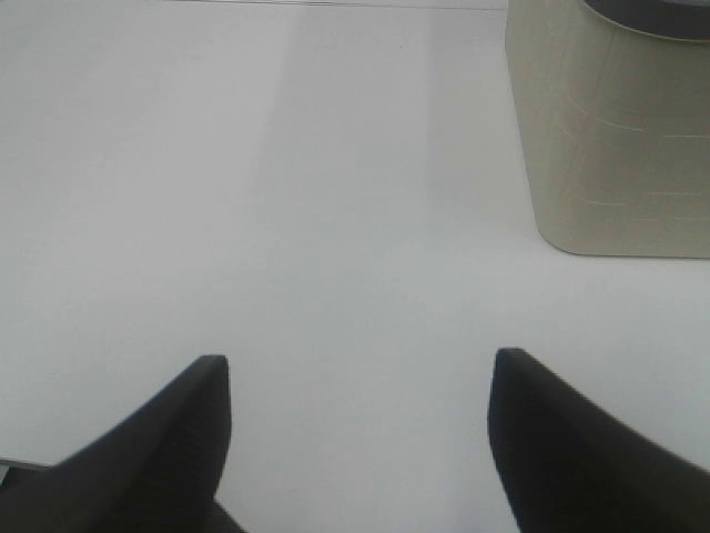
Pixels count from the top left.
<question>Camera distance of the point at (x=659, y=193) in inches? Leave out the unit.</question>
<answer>14.0</answer>
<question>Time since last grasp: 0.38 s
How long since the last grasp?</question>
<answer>0.38 s</answer>
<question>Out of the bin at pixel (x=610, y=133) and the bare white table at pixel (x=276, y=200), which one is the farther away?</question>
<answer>bare white table</answer>
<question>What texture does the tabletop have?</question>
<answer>smooth and plain</answer>
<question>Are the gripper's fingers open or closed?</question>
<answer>open</answer>
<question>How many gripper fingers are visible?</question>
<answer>There are two gripper fingers visible.</answer>
